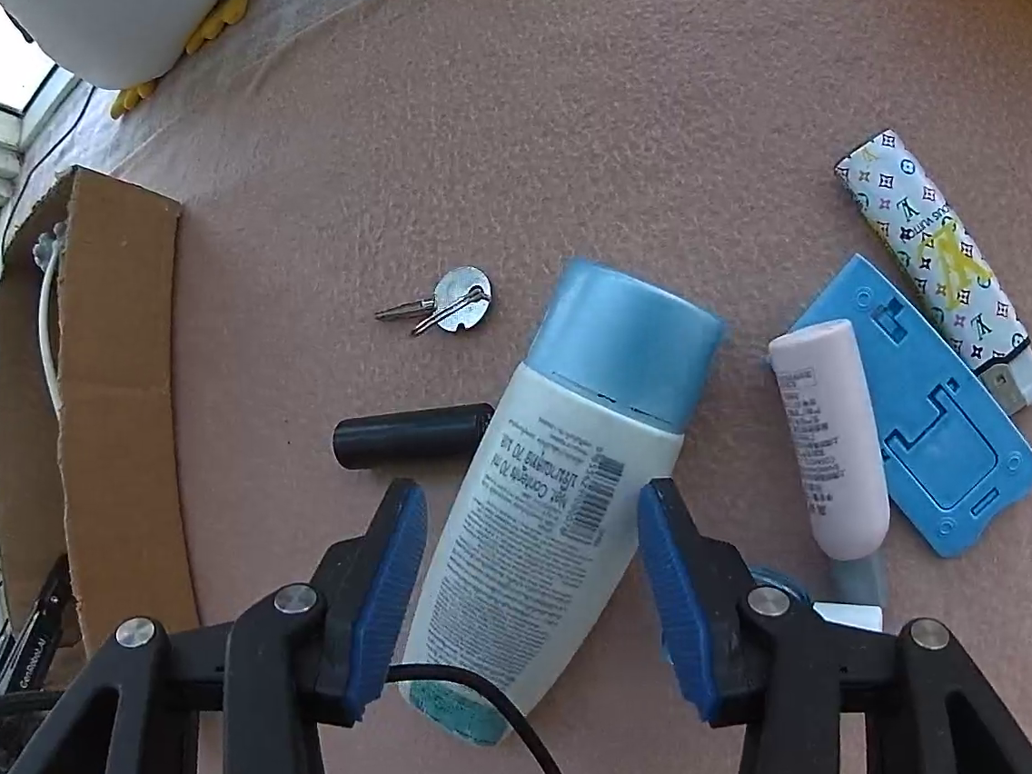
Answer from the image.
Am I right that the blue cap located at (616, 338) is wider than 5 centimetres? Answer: nope
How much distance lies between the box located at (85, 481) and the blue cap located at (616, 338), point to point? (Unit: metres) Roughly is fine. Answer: Straight line: 0.21 metres.
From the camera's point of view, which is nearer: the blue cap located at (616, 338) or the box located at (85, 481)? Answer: The blue cap is in front.
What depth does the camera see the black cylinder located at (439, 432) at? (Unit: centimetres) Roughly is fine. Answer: Depth: 16 centimetres.
